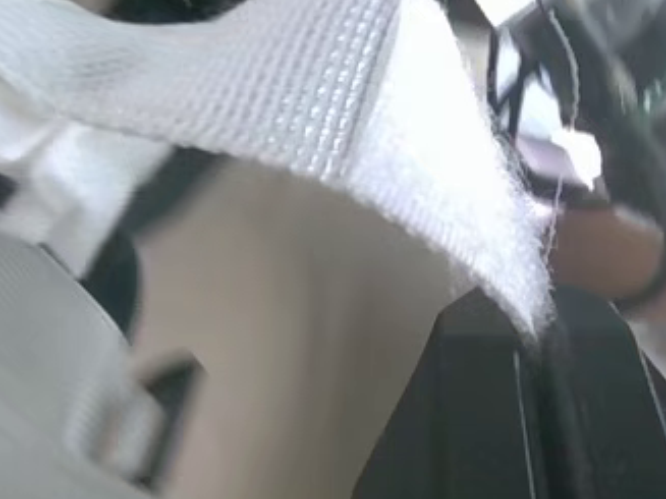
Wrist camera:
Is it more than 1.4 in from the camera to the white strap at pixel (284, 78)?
yep
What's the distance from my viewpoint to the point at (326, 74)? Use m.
Its depth is about 0.075 m.
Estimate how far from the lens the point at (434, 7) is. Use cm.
About 9.3 cm.
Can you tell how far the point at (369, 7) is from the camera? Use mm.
Around 83 mm.
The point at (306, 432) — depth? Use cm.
Approximately 23.8 cm.
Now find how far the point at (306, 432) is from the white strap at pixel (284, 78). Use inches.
Around 7.0 in, point to point.
